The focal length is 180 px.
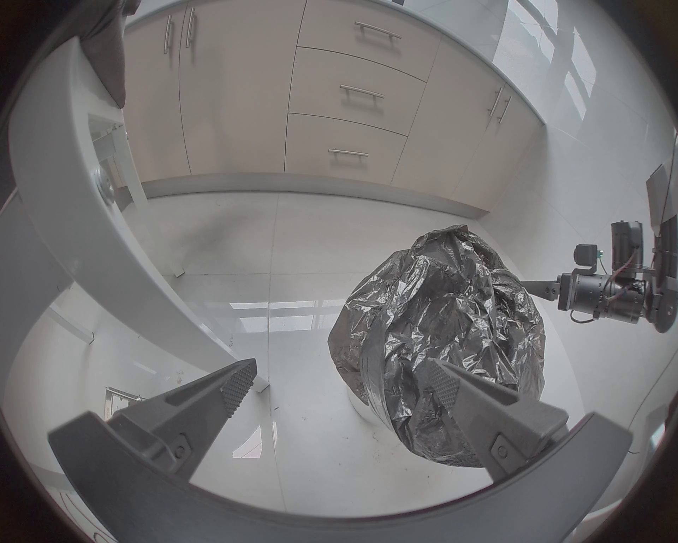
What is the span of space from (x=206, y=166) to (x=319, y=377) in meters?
0.79

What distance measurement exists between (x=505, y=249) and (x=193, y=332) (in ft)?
4.77

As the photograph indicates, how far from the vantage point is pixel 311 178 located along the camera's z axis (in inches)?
28.71

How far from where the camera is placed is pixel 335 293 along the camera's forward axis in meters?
0.47

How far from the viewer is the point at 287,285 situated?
0.46m

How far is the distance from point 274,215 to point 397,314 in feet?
2.09

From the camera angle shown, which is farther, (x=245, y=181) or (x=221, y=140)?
(x=245, y=181)

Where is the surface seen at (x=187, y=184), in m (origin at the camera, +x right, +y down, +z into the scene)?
(-0.661, -0.384, 0.607)

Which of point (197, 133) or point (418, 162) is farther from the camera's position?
point (418, 162)

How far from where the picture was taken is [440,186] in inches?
31.05

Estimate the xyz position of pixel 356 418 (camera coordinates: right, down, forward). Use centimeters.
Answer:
(3.3, 27.8, 29.1)

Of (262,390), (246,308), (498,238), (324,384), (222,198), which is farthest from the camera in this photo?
(498,238)

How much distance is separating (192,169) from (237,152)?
199 millimetres

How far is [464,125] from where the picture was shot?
544 millimetres

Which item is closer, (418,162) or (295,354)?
(295,354)

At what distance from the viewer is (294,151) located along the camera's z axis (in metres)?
0.58

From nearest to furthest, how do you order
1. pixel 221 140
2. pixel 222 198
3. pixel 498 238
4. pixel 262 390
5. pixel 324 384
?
1. pixel 262 390
2. pixel 324 384
3. pixel 221 140
4. pixel 222 198
5. pixel 498 238

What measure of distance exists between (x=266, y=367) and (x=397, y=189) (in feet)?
2.96

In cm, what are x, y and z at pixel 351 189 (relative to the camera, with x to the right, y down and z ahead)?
(5.8, -38.6, 80.9)

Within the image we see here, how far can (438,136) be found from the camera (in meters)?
0.59

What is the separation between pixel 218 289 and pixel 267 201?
1.442ft

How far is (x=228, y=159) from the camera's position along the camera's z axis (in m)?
0.55

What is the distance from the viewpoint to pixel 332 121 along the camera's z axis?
52.1 centimetres
